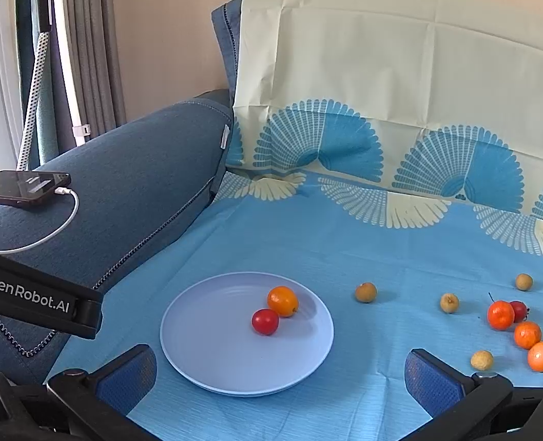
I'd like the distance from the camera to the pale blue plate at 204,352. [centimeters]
About 39.6 cm.

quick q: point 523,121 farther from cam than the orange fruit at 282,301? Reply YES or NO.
YES

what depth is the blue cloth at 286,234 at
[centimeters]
61.6 cm.

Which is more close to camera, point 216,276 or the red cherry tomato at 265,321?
The red cherry tomato at 265,321 is the nearer one.

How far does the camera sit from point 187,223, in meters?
It's about 0.663 m away.

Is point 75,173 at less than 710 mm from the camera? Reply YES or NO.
YES

